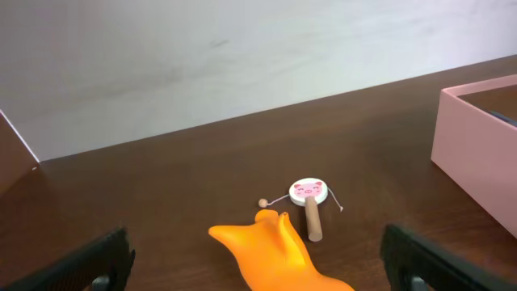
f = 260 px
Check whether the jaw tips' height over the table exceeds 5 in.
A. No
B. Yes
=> B
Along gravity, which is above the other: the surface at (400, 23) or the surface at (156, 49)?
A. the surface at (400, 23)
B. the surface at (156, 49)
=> B
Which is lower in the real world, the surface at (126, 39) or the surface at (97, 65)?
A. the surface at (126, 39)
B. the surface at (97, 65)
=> B
